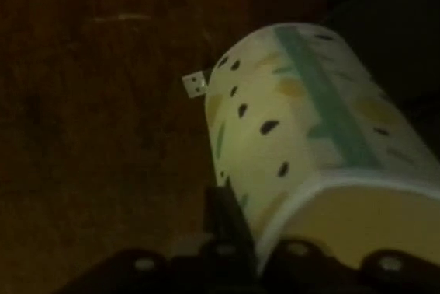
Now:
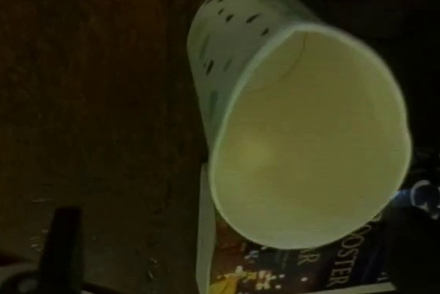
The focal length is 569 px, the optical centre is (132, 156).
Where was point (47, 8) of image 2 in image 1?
[140, 224]
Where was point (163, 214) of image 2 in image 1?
out of view
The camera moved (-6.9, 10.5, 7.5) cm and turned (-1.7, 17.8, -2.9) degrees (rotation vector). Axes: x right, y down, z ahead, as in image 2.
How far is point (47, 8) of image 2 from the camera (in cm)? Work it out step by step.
Same point in image 1: (140, 224)
Lens distortion: small
With the camera's turn undone = (140, 224) rotated by (1.7, -17.8, 2.9) degrees = (-45, 205)
Disparity in y = 205 - 8 = 197 px
Pixels from centre = 205 - 156 = 49 px
Depth = (focal length * move down - pixels from centre * move ahead) / disparity = (569 * 10.5 - 49 * 7.5) / 197 = (5974.5 - 367.5) / 197 = 5607 / 197 = 28.5 cm
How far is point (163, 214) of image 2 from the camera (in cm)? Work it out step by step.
Same point in image 1: out of view, so can't triangulate
Depth by eye ≈ 37.2 cm
